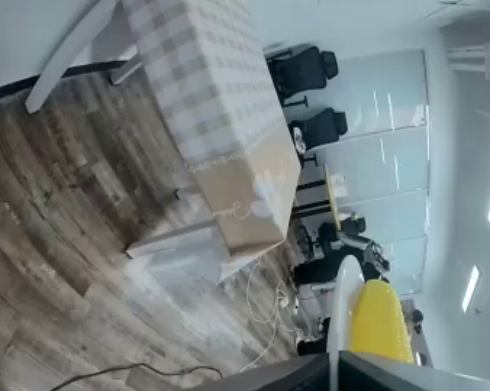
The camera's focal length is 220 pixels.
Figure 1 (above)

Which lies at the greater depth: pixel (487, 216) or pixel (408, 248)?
pixel (408, 248)

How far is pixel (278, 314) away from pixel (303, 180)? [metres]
2.11 m

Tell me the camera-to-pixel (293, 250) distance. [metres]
3.11 m

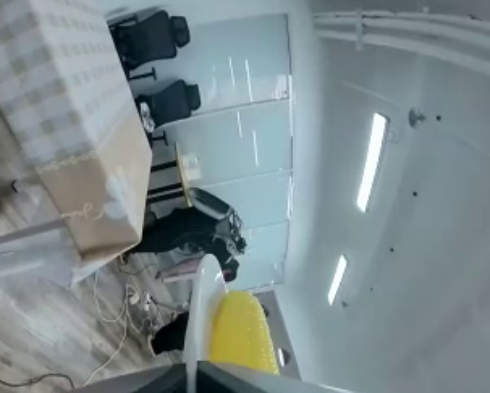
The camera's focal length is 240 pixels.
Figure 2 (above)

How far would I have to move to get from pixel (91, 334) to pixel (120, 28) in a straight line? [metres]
2.82 m

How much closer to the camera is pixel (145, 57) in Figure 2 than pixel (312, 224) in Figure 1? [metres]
1.23 m

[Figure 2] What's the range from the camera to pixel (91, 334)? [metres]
1.26 m

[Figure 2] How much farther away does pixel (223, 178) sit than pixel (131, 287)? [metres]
1.67 m

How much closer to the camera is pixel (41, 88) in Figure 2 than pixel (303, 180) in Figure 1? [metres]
3.05 m

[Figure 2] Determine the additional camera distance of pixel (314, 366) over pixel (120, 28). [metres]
2.09 m

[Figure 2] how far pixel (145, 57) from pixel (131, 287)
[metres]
2.48 m

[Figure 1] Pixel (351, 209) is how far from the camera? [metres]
3.48 m

